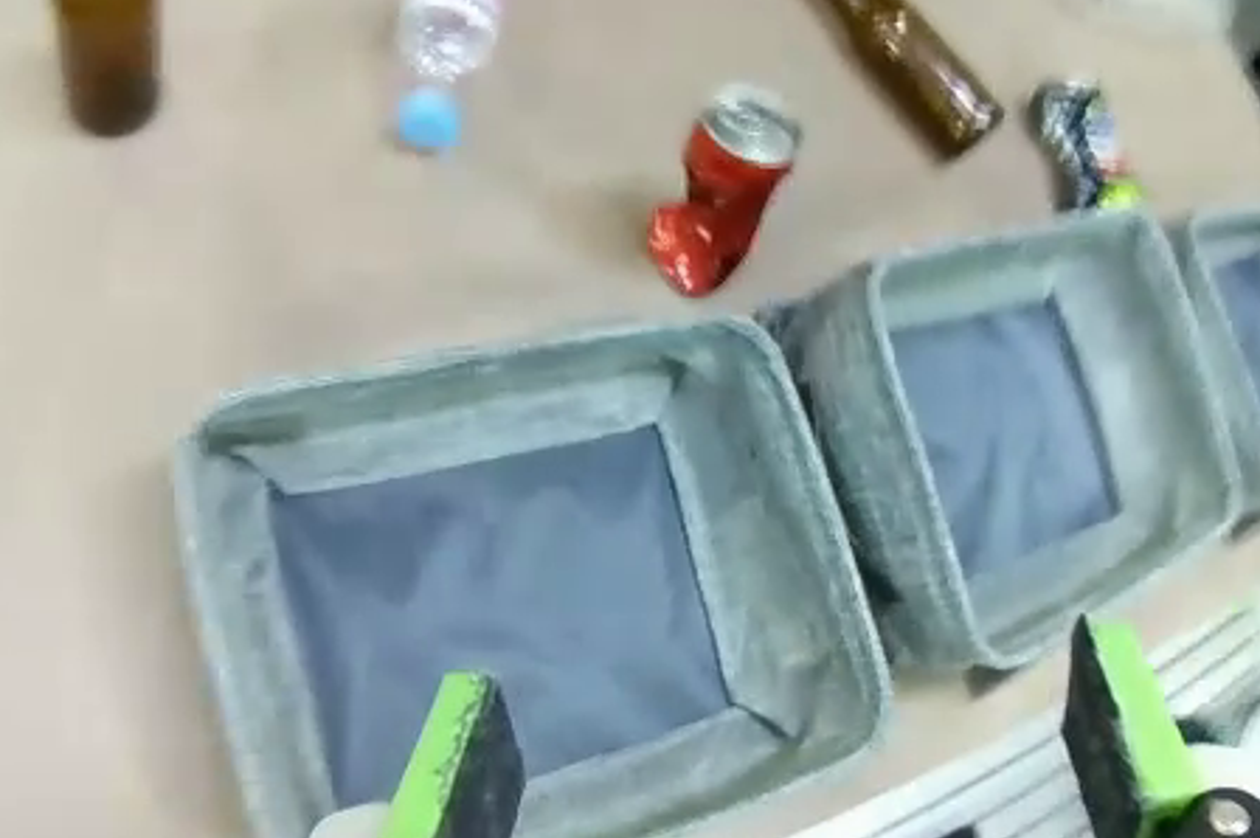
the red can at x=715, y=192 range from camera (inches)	19.4
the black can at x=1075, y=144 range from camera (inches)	27.7
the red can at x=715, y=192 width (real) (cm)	4.4
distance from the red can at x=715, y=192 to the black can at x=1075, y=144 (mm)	382
